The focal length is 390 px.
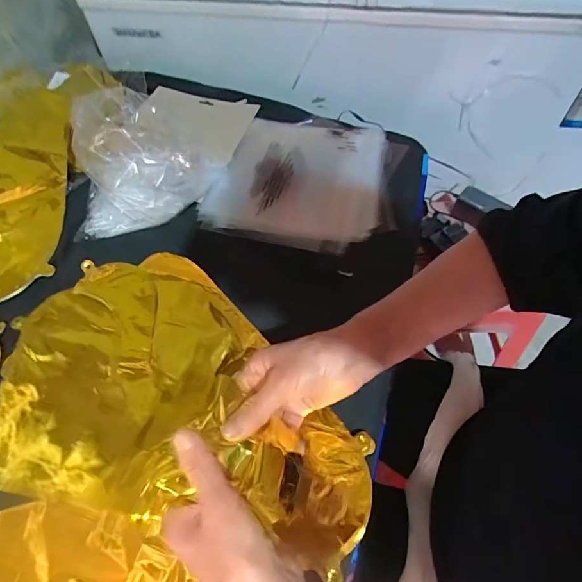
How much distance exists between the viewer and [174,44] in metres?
0.748

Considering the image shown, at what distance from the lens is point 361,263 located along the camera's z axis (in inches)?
19.07

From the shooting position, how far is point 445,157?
2.732 feet

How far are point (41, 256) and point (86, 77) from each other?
1.225 feet

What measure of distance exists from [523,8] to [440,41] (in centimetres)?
12.3

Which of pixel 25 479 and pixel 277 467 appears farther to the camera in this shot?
pixel 25 479

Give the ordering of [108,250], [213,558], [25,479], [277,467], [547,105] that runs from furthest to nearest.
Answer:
1. [547,105]
2. [108,250]
3. [25,479]
4. [277,467]
5. [213,558]

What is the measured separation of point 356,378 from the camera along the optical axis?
33.1cm

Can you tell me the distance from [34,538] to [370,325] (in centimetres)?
35.1

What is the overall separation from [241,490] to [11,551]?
235 mm

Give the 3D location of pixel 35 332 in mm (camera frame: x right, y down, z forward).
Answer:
(-295, 48, 452)

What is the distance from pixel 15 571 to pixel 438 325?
16.84 inches

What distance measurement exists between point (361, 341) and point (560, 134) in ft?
2.300

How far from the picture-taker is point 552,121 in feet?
2.361

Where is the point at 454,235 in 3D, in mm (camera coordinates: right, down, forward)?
(307, -104, 727)

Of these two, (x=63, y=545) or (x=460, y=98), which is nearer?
(x=63, y=545)

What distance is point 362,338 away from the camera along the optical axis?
0.327m

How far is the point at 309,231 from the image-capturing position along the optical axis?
1.677ft

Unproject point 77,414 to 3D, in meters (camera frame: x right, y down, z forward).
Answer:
(-0.223, 0.129, 0.409)

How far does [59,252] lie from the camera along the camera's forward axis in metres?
0.515

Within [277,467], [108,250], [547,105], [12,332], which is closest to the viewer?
[277,467]

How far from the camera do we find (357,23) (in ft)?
2.071
